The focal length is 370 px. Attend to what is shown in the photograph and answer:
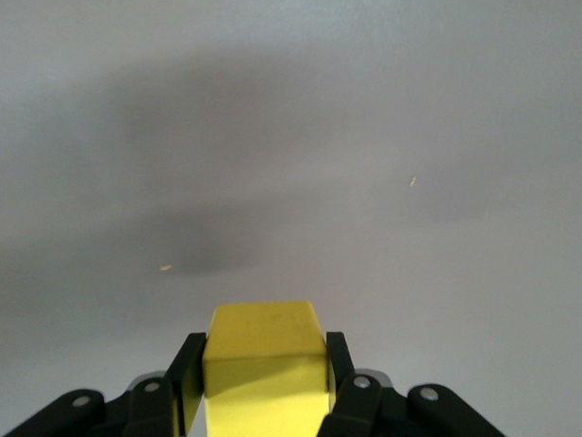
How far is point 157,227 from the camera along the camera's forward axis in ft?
1.113

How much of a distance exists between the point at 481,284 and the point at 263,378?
0.317 metres

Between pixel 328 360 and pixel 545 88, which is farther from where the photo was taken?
pixel 545 88

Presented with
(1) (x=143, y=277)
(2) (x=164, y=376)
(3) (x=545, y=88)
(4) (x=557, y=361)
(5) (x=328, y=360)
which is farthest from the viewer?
(4) (x=557, y=361)

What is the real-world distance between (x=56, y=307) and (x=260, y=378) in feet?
1.098

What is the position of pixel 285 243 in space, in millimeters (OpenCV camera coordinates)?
(-5, 23, 350)

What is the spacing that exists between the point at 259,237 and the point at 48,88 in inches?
8.27

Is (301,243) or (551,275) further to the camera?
(551,275)

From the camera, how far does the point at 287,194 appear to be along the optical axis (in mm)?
328

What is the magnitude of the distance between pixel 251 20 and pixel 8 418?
54.5 cm

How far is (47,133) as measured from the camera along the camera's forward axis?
11.70 inches

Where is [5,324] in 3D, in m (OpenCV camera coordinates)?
(-0.306, 0.113, 0.386)

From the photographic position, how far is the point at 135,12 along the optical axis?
0.260 meters

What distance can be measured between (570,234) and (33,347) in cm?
57.6

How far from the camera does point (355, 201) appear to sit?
333 millimetres

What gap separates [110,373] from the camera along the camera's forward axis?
1.389ft

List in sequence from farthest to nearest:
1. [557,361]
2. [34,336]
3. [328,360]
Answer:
[557,361], [34,336], [328,360]

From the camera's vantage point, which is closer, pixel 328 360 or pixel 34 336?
pixel 328 360

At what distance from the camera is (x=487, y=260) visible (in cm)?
36.6

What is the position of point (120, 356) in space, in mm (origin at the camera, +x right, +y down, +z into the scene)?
(-194, 156, 411)

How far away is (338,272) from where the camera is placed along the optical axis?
36.7 centimetres

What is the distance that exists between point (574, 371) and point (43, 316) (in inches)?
24.25

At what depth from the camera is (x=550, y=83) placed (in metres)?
0.290
